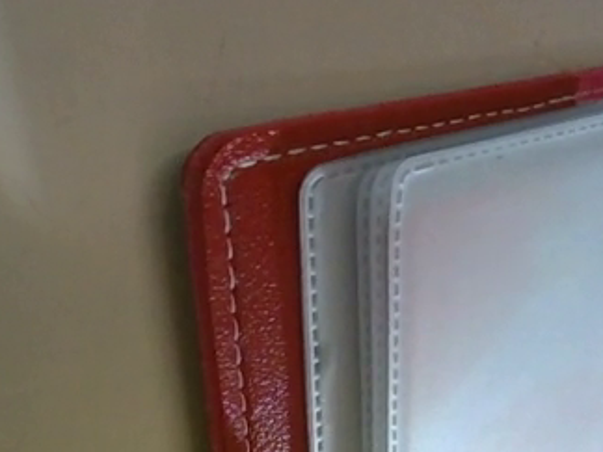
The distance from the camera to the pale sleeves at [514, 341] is 0.096 metres.
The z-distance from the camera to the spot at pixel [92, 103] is 0.069 metres.
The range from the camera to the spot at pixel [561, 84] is 0.101 metres.
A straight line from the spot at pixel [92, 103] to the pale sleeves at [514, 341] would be 0.061 metres long.
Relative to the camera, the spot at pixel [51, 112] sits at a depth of 0.067 metres.
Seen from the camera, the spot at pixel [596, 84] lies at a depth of 0.105 metres.
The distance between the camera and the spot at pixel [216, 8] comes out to 0.074 metres.
